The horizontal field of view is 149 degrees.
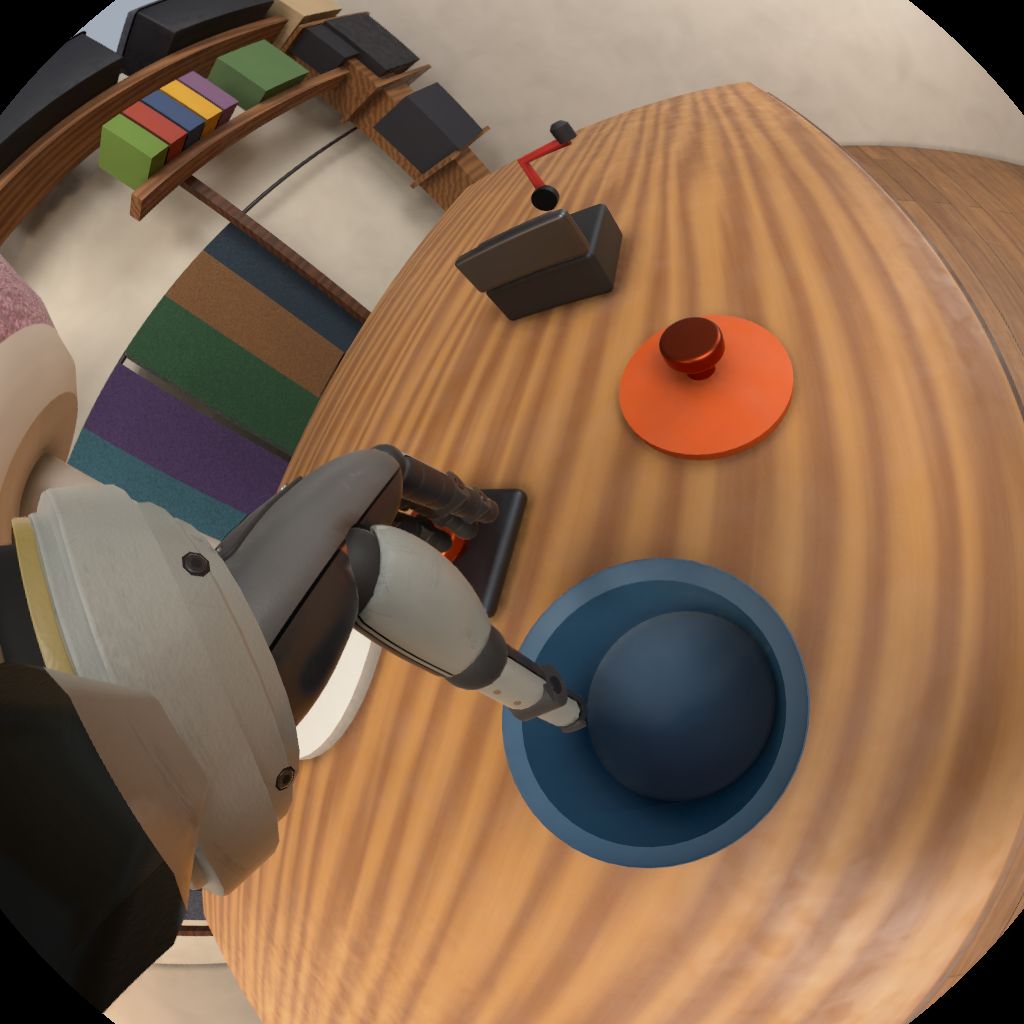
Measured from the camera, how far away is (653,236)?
1.249 ft

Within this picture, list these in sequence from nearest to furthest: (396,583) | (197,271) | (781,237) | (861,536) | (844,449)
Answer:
1. (396,583)
2. (861,536)
3. (844,449)
4. (781,237)
5. (197,271)

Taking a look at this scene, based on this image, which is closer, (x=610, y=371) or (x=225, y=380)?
(x=610, y=371)

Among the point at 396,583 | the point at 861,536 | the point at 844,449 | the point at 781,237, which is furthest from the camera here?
the point at 781,237

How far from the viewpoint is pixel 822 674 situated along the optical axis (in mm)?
152

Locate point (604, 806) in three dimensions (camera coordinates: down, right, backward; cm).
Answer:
(14.9, 4.7, -15.5)

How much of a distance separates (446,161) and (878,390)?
2232 mm

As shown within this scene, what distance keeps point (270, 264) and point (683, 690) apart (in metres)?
1.840

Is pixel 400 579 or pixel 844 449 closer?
pixel 400 579

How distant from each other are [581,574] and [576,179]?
0.823 metres

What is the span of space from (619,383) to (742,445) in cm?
13.1

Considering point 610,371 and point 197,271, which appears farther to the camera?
point 197,271

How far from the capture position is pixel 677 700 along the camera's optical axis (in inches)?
7.63

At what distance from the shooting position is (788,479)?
206 millimetres

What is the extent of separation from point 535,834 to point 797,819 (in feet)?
0.552

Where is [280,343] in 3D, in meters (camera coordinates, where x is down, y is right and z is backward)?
(-0.670, -0.921, -1.265)

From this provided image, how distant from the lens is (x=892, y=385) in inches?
6.71

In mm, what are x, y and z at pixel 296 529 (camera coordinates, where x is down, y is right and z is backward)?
(3, -39, -63)

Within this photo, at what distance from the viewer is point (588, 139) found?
2.417 feet

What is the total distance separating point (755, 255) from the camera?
0.918 feet

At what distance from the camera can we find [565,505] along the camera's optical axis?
0.304 m

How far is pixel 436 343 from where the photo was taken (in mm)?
575

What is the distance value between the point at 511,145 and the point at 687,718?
3365mm
